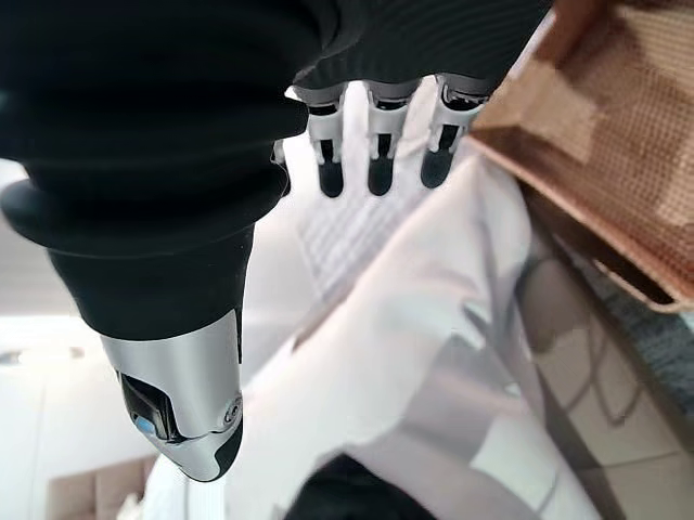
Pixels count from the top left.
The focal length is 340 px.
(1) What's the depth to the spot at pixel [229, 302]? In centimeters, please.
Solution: 7.3
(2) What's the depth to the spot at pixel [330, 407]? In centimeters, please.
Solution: 44.8
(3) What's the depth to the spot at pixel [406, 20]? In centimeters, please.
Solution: 8.1
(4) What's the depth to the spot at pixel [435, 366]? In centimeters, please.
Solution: 38.6
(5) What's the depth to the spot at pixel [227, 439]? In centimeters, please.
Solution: 9.1
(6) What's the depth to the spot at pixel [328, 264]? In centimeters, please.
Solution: 127.1
